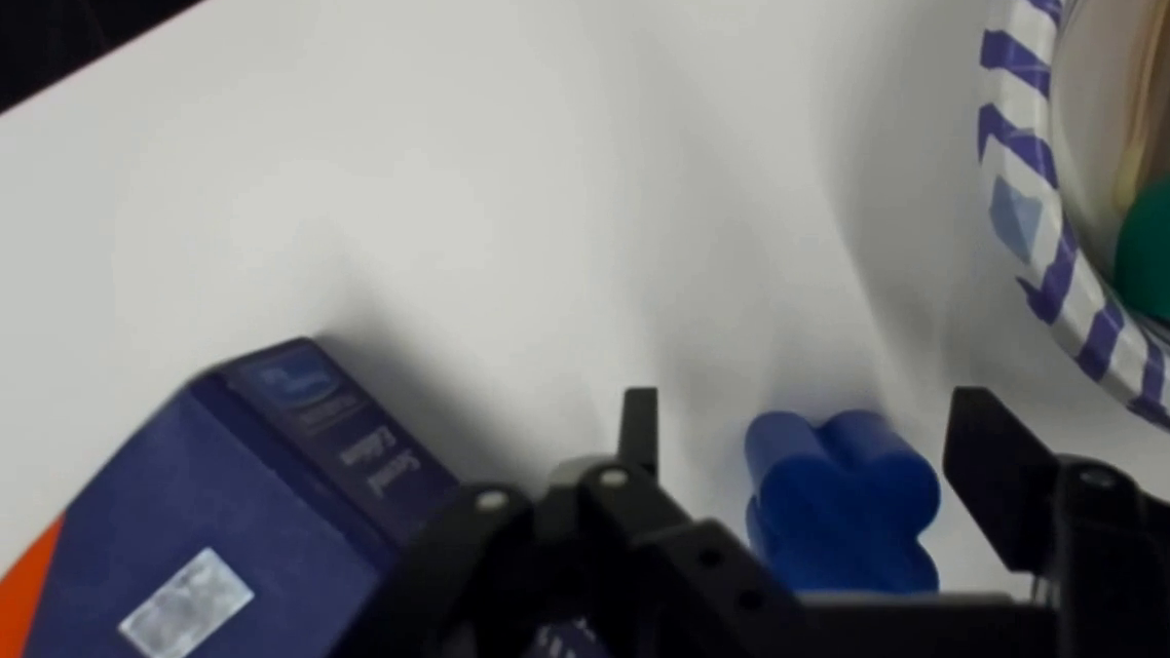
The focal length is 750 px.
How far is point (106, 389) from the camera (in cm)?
19.0
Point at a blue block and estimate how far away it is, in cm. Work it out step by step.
Location: (847, 516)
Edges: (749, 501), (940, 501)
Size in the image = 940 − 749 = 191 px
Actual size ≈ 4.1 cm
Distance = focal length × actual size ÷ size in the image = 750 × 4.1 ÷ 191 = 16.1 cm
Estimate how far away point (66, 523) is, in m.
0.146
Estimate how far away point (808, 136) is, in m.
0.180
